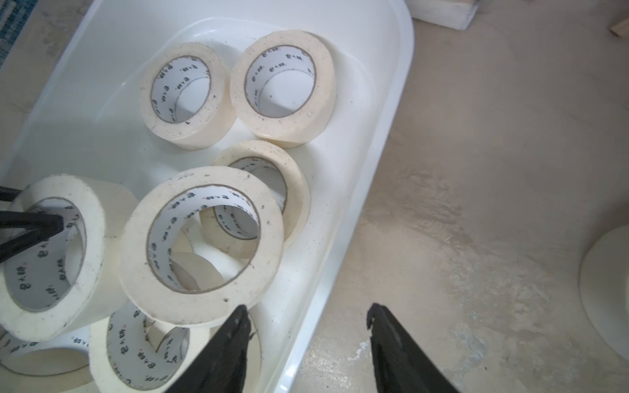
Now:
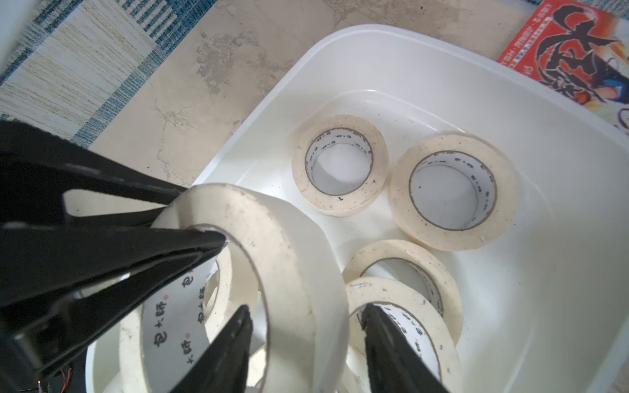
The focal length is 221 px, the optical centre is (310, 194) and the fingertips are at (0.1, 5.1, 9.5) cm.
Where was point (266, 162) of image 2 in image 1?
[114, 113]
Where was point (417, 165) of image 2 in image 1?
[249, 69]
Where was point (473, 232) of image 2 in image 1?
[302, 111]
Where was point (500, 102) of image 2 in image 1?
out of view
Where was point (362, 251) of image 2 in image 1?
[213, 162]
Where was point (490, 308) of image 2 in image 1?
[342, 181]
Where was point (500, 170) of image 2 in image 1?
[316, 50]
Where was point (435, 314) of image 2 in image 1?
[258, 183]
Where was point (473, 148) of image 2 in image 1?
[292, 38]
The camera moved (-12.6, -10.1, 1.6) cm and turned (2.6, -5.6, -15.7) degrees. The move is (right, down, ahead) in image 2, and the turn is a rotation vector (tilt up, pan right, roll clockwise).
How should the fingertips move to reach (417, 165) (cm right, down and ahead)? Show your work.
Same point in image 1: (249, 69)
Lens distortion: small
Corrected for the turn = (249, 69) rotated by (-2.6, 5.6, 15.7) degrees = (306, 75)
Disparity in x = 306 - 417 = -111 px
Pixels from centre = 306 - 310 = -4 px
Depth = (focal length * move right - pixels from centre * move ahead) / disparity = (221 * (-12.6) - (-4) * 1.6) / (-111) = (-2784.6 - (-6.4)) / (-111) = -2778.2 / (-111) = 25.0 cm
Right of the camera ≈ 12.1 cm
Down from the camera ≈ -3.0 cm
From the fingertips = (right, down, depth) - fingertips = (12.1, -3.0, 25.0) - (0.1, 5.1, 9.5) = (12.0, -8.1, 15.5) cm
Between the fingers? no
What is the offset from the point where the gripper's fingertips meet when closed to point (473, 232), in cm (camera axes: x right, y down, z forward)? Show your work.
Same point in image 1: (302, 111)
Lens distortion: small
Corrected for the turn = (302, 111) rotated by (-2.6, 5.6, 15.7) degrees = (345, 126)
Disparity in x = 345 - 473 = -128 px
Pixels from centre = 345 - 310 = 35 px
Depth = (focal length * move right - pixels from centre * move ahead) / disparity = (221 * (-12.6) - 35 * 1.6) / (-128) = (-2784.6 - 56) / (-128) = -2840.6 / (-128) = 22.2 cm
Right of the camera ≈ 16.4 cm
Down from the camera ≈ 3.5 cm
From the fingertips = (right, down, depth) - fingertips = (16.4, 3.5, 22.2) - (0.1, 5.1, 9.5) = (16.3, -1.6, 12.7) cm
Between the fingers? no
